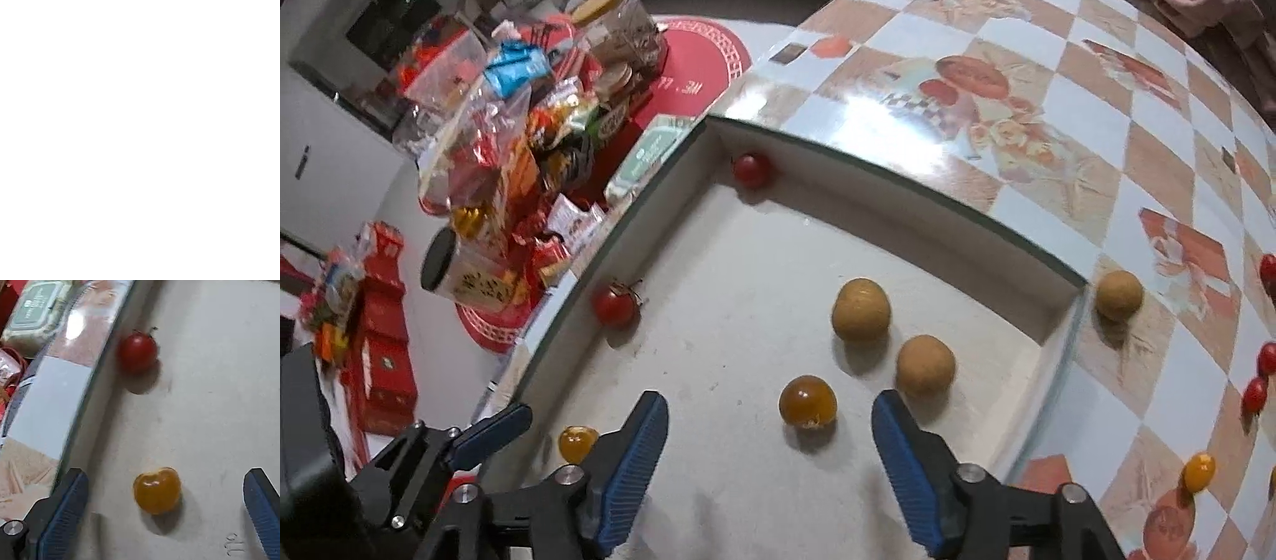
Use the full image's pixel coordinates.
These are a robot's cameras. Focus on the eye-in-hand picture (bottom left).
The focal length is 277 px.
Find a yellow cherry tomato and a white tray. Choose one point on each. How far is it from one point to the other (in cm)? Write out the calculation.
Yellow cherry tomato: at (156, 490), depth ≈ 12.1 cm
White tray: at (252, 433), depth ≈ 14.8 cm
Difference in the image plane ≈ 5.7 cm
Depth difference = 14.8 − 12.1 = 2.7 cm
Distance = √(difference in the image plane² + depth difference²) = √(5.7² + 2.7²) = 6.3 cm
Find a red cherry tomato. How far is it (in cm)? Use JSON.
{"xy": [137, 351], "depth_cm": 15.2}
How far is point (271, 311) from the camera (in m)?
0.182
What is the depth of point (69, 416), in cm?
16.4
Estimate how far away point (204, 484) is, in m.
0.139
